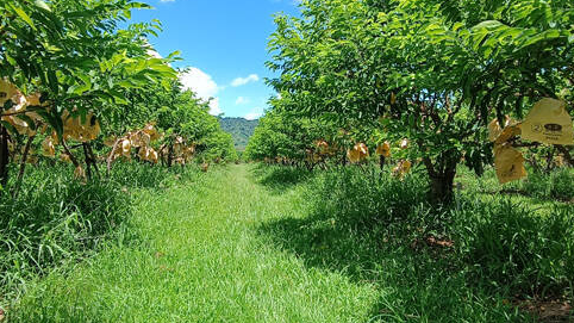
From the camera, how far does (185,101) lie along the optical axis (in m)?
10.7

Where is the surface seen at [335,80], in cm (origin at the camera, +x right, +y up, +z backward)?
(58, 106, -434)

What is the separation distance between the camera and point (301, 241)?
15.8 feet

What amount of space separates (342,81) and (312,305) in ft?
8.75

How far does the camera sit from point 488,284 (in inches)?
134

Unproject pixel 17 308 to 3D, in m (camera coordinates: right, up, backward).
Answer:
(-2.04, -1.09, -2.37)

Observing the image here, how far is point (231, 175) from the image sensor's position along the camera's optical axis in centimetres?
1871

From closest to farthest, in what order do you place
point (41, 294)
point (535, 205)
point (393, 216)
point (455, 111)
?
point (41, 294)
point (455, 111)
point (393, 216)
point (535, 205)

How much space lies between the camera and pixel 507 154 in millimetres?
2829

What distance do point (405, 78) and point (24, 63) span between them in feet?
9.65

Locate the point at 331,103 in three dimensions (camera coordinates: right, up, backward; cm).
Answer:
(59, 85, -484)

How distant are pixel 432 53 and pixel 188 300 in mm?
3033

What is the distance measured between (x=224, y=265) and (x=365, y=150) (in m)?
4.02

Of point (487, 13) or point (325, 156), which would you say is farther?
point (325, 156)

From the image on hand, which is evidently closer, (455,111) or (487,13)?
(487,13)

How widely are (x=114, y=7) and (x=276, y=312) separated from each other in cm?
276

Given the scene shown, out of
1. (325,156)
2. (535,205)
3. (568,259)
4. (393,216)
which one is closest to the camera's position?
(568,259)

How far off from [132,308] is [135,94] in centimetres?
260

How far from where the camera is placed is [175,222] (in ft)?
17.4

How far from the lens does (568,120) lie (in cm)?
223

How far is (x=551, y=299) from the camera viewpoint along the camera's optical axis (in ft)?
10.4

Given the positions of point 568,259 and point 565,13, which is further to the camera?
point 568,259

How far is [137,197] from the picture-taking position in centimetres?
590
